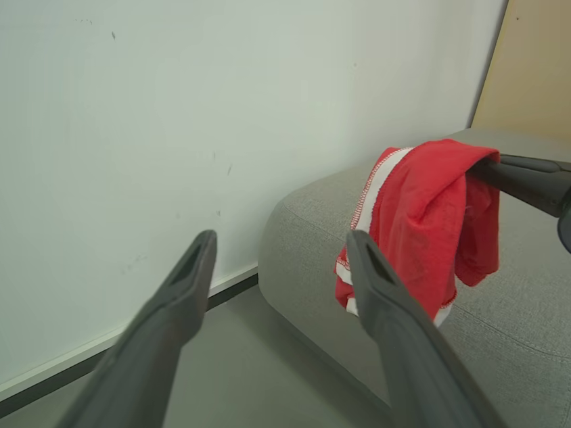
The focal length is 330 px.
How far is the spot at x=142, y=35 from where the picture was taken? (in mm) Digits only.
478
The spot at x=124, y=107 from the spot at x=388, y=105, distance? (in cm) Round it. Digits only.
77
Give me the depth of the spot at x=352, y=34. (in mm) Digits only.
778
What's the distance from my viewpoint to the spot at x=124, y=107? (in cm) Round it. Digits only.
50
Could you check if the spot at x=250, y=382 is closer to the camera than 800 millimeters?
yes
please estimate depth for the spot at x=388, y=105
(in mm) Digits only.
1001
